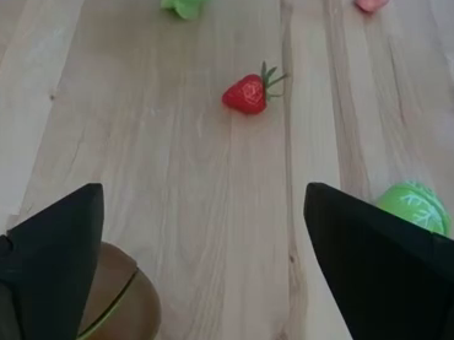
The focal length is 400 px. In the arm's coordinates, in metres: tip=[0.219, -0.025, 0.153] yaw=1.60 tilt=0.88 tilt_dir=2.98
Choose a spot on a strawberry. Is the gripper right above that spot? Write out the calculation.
Strawberry: pixel (247, 96)
Where the gripper would land: (142, 280)
Offset right in the image ~ 0.079 m
Offset up in the image ~ 0.142 m
Image right, in the arm's axes = (cos(yaw), sin(yaw)) = (cos(1.60), sin(1.60)) = (-0.029, 1.000)
Image up, in the arm's axes = (-sin(yaw), cos(yaw)) = (-1.000, -0.029)
Move = offset right * image right + offset up * image up = 0.079 * (-0.029, 1.000) + 0.142 * (-1.000, -0.029) = (-0.144, 0.075) m
Goal = tip + move = (0.219, -0.025) + (-0.144, 0.075) = (0.075, 0.050) m
Distance to move = sqrt((-0.144)**2 + 0.075**2) = 0.162 m
Lined up (within 0.02 m)? 0.162 >= 0.02, so no
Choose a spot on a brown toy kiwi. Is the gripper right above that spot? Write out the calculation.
Brown toy kiwi: pixel (122, 316)
Where the gripper would land: (142, 280)
Offset right in the image ~ -0.011 m
Offset up in the image ~ -0.018 m
Image right, in the arm's axes = (cos(yaw), sin(yaw)) = (cos(1.60), sin(1.60)) = (-0.029, 1.000)
Image up, in the arm's axes = (-sin(yaw), cos(yaw)) = (-1.000, -0.029)
Move = offset right * image right + offset up * image up = -0.011 * (-0.029, 1.000) + (-0.018) * (-1.000, -0.029) = (0.018, -0.010) m
Goal = tip + move = (0.219, -0.025) + (0.018, -0.010) = (0.237, -0.035) m
Distance to move = sqrt(0.018**2 + (-0.010)**2) = 0.021 m
Lined up (within 0.02 m)? 0.021 >= 0.02, so no
